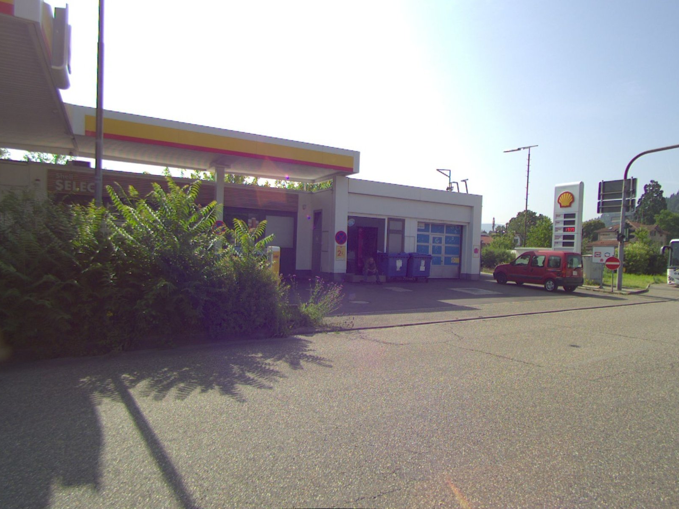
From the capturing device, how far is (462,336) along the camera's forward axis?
26.1 ft

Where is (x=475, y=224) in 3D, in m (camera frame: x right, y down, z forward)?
(7.24, -1.54, 22.33)

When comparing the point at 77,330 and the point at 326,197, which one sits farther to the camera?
the point at 326,197

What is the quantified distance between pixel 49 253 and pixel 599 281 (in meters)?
24.2

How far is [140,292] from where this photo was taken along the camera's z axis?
262 inches

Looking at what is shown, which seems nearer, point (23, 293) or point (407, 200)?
point (23, 293)

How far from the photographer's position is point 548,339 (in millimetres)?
7736

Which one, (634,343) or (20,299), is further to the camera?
(634,343)

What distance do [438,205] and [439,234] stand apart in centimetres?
160

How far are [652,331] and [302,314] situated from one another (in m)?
7.51

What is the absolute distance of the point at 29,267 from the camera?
6.10 m

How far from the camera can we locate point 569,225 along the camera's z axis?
71.5 ft

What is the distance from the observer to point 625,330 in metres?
9.04

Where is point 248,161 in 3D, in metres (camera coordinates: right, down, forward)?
(-3.79, -3.70, 17.35)

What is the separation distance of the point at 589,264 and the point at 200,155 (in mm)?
20382

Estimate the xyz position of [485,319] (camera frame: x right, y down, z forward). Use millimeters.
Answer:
(3467, 1494, 10017)

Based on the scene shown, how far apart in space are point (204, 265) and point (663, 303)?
634 inches

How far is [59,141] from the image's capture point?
1539cm

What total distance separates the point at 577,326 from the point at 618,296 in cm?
976

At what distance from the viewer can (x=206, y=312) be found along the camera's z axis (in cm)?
716

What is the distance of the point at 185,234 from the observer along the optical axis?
271 inches

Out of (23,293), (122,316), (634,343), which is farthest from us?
(634,343)

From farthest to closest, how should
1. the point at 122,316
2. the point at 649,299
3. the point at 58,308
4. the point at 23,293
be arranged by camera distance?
the point at 649,299
the point at 122,316
the point at 58,308
the point at 23,293
